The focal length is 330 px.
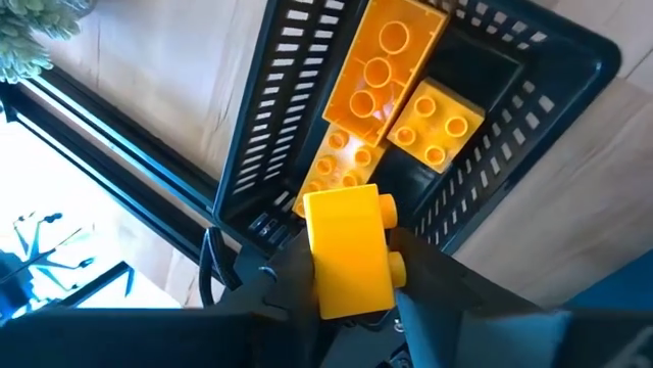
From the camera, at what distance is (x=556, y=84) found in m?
0.110

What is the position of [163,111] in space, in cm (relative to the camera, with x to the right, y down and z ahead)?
(-12.6, -5.7, 25.1)

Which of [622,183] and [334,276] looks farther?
[622,183]

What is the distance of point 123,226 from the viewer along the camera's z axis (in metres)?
0.342

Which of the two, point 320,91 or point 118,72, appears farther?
point 118,72

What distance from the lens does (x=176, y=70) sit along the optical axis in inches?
8.98

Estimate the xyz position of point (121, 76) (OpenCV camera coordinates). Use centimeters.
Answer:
(-15.9, -8.5, 25.2)

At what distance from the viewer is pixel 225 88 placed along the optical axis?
21.8cm

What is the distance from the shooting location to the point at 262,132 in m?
0.170

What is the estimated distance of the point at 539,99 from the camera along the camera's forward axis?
0.117 metres

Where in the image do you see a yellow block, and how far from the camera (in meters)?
[348,250], 0.085 meters

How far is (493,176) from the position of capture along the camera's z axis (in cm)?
12.5

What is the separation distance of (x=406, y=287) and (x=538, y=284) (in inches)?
5.64

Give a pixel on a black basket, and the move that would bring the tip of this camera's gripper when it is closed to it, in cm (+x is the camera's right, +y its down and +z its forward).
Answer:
(511, 133), offset (6.0, -4.0, 1.7)

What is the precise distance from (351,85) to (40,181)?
411 mm

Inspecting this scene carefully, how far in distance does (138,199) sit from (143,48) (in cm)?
12.5

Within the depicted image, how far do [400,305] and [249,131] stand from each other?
0.358 feet

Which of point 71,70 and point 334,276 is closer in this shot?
point 334,276

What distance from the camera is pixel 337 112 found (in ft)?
0.534
